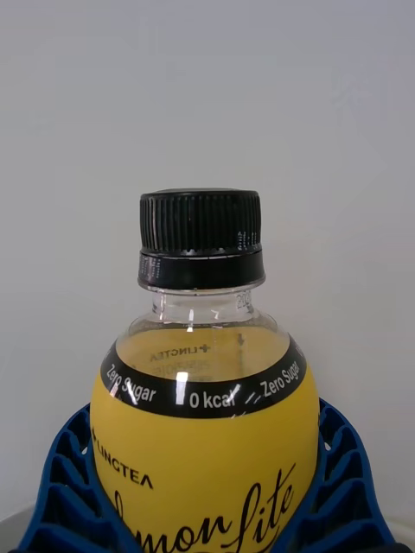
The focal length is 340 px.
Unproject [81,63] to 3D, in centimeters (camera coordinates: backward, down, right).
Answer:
(-26.6, -16.9, -9.9)

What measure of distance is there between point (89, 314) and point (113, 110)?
16.0 centimetres

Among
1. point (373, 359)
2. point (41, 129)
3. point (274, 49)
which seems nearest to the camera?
point (373, 359)

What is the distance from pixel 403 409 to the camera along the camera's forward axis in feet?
0.686

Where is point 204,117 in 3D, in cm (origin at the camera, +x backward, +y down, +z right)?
(-24.3, -11.5, -0.1)

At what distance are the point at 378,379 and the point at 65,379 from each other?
9.35 inches

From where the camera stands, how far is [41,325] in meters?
0.276

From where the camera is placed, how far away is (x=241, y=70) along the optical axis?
0.238 metres

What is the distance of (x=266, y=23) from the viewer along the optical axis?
0.235 meters

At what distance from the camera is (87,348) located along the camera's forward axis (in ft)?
0.892

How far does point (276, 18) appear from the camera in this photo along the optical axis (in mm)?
234

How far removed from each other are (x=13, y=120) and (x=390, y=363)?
338mm

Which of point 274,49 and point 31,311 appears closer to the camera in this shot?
point 274,49

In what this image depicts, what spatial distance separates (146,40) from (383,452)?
0.333 m

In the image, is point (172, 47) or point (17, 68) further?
point (17, 68)

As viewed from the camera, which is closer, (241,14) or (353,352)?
(353,352)

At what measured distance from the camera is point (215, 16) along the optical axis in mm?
243

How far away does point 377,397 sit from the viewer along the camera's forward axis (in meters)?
0.212

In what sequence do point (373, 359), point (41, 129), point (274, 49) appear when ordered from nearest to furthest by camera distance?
1. point (373, 359)
2. point (274, 49)
3. point (41, 129)

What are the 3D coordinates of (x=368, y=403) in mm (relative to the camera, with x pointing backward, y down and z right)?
(-214, 80, 103)

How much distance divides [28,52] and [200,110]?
15.8 centimetres

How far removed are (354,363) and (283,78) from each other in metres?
0.197

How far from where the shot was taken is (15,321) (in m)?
0.283
